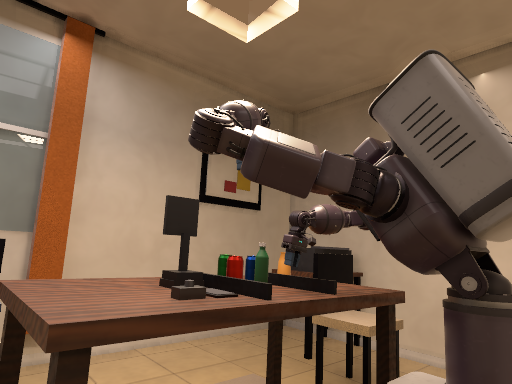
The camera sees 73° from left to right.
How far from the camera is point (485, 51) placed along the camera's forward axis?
301.0 cm

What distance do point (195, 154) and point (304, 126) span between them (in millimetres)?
1604

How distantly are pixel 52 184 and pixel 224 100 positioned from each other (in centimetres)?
200.5

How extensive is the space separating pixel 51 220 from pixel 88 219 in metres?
0.314

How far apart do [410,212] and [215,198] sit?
2969 mm

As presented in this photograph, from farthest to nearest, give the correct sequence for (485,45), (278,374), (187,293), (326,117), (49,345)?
1. (326,117)
2. (485,45)
3. (278,374)
4. (187,293)
5. (49,345)

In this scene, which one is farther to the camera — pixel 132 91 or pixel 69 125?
pixel 132 91

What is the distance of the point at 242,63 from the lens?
342.7 centimetres

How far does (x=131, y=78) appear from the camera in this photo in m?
3.201

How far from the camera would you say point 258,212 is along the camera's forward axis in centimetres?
410.4

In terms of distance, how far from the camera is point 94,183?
9.536ft

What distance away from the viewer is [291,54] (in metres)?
3.225

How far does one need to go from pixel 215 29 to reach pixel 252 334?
118.55 inches

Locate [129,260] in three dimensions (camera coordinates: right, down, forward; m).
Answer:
(-1.107, 0.599, 3.046)

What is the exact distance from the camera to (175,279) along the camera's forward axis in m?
1.231

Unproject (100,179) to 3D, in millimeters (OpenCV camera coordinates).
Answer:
(-1314, -106, 2942)

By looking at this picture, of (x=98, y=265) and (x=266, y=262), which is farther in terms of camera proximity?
(x=98, y=265)

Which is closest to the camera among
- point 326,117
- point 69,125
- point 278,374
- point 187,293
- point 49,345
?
point 49,345

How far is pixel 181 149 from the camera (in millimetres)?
3487

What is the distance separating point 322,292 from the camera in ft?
4.360

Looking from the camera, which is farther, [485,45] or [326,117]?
[326,117]

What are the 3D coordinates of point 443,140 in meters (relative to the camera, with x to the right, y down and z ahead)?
(0.429, -0.118, 0.796)

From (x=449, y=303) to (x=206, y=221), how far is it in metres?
2.962
